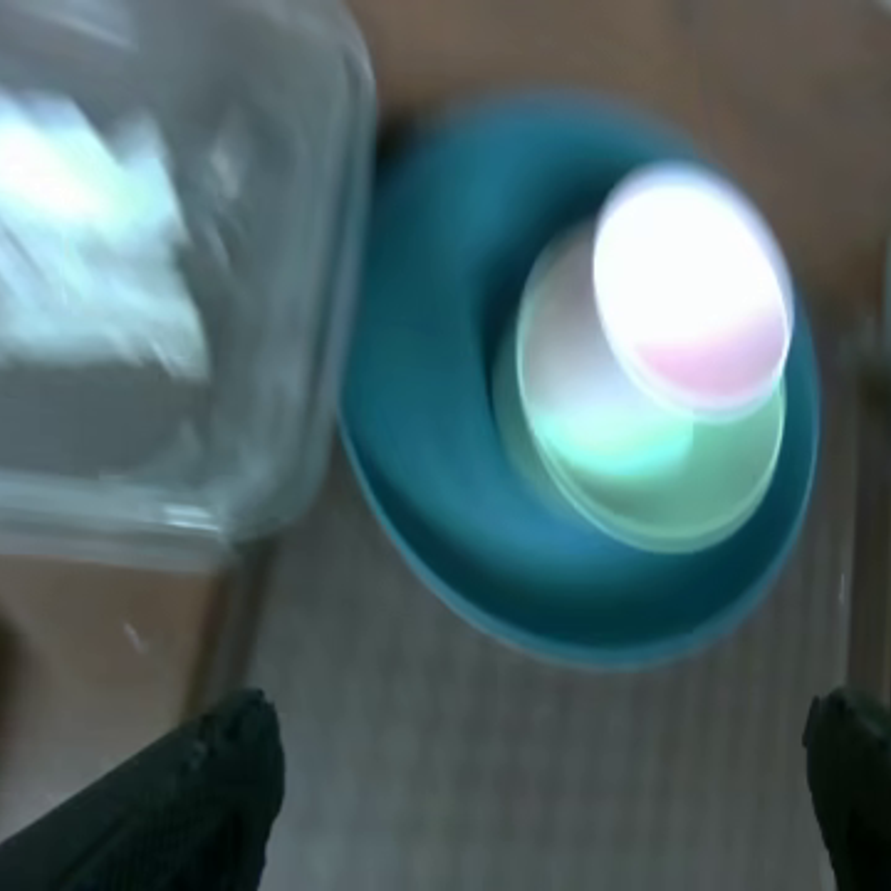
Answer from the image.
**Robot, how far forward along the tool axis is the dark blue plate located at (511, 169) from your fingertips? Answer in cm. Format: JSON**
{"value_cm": 25.3}

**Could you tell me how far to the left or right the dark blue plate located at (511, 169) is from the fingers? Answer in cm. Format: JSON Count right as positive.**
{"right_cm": -1.1}

